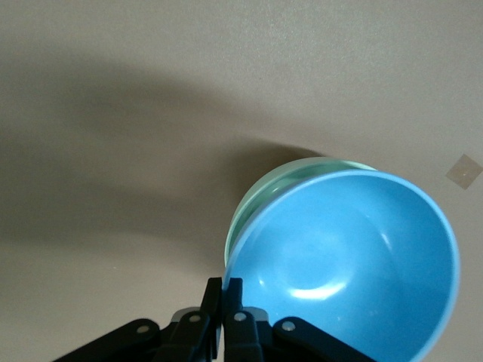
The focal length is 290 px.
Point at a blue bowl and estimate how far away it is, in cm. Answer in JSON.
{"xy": [349, 253], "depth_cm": 19.1}
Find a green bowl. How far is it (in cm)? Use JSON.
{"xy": [297, 170], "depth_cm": 18.4}
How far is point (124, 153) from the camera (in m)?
0.216
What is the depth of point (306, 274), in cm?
19.2
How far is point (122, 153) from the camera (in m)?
0.216
